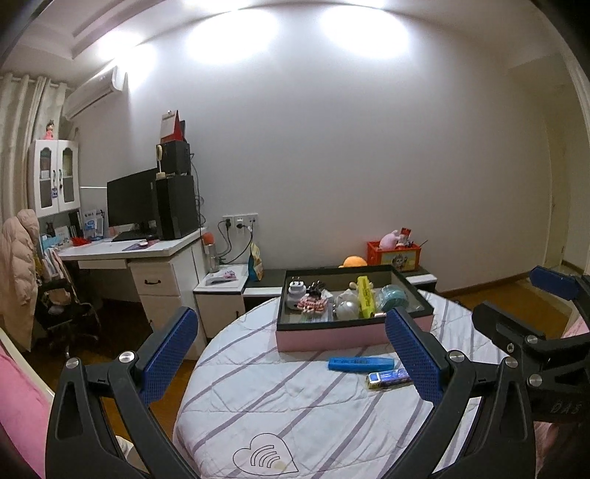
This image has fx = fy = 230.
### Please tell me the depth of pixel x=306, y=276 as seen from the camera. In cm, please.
55.2 centimetres from the camera.

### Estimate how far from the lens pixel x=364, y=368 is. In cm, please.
That's 28.2 centimetres.

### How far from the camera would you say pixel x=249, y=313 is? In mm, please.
I'd estimate 472 millimetres.

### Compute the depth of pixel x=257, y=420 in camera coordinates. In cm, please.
About 21.2 centimetres.

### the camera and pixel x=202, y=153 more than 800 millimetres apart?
yes

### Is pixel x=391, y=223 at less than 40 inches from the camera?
no

